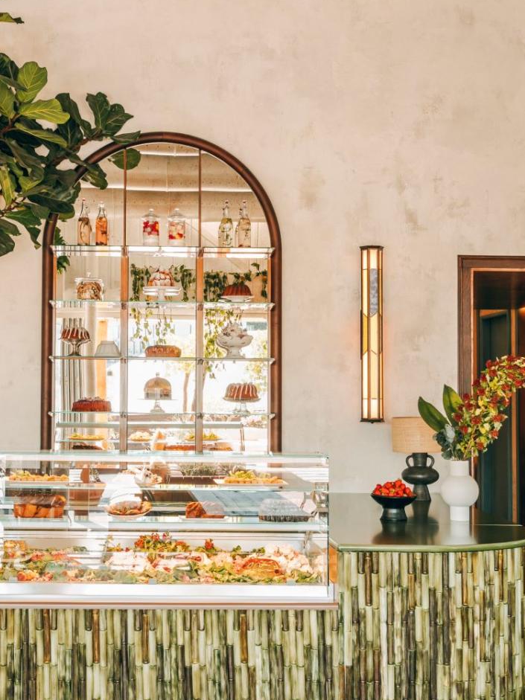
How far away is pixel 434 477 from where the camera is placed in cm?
467

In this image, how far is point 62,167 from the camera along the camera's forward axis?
5475 mm

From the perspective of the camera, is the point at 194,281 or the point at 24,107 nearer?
the point at 24,107

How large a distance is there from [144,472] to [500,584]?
1.65 meters

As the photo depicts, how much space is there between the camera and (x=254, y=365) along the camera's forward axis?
5.48 m

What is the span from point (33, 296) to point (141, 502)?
2.28m

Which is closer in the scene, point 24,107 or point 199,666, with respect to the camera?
point 199,666

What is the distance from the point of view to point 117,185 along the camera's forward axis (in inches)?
214

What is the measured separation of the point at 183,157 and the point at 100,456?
2.60m

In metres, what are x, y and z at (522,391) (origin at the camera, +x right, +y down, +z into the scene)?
(2.50, 0.40, 8.26)

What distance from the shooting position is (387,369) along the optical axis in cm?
556

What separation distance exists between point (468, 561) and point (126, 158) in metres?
3.24

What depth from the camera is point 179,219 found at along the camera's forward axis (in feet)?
17.8

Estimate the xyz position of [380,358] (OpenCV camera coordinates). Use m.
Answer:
(0.75, 0.06, 5.43)

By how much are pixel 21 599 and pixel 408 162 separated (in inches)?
143

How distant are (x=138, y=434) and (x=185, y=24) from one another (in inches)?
106

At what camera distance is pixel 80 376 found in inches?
212

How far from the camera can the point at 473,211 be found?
5.60 metres

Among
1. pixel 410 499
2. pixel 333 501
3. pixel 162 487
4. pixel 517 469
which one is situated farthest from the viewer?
pixel 517 469

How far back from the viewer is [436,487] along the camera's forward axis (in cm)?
554

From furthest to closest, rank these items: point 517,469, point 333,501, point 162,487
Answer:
point 517,469 → point 333,501 → point 162,487

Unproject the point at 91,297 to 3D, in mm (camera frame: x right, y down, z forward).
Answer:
(-1097, -334, 5357)

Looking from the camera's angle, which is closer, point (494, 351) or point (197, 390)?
point (197, 390)
